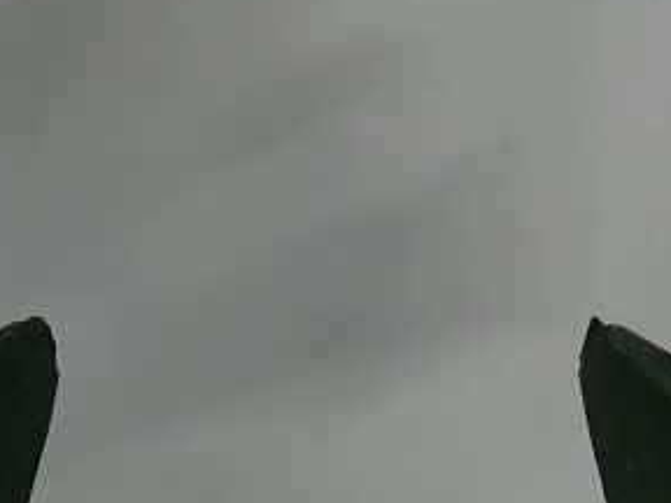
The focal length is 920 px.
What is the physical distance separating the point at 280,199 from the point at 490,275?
0.187ft

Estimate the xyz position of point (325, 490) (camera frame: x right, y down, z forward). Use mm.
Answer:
(-3, 73, 283)

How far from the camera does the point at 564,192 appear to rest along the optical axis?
21.8cm

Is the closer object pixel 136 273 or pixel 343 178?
pixel 343 178

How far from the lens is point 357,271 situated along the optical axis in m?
0.24

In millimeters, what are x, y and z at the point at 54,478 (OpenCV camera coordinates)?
(-90, 73, 295)

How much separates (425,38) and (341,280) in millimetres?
69

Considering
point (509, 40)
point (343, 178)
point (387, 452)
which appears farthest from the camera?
point (387, 452)

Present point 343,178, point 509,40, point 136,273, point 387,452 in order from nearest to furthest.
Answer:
point 509,40 → point 343,178 → point 136,273 → point 387,452

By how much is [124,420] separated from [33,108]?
0.10 metres

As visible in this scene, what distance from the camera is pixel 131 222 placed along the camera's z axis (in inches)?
9.36

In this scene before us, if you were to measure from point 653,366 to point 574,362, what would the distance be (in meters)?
0.13

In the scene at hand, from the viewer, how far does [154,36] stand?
0.21m

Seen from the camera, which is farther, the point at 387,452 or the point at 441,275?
the point at 387,452

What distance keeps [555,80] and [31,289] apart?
0.495ft

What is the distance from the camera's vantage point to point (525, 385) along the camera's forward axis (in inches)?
9.89

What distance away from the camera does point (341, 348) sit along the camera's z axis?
25.2 cm

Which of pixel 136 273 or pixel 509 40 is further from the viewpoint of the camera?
pixel 136 273

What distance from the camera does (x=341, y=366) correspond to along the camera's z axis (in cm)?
25.5

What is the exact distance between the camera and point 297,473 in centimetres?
28.1

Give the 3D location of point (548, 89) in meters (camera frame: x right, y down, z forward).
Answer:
(0.048, -0.037, 0.204)

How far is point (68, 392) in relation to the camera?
0.27m

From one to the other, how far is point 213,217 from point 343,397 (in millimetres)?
66
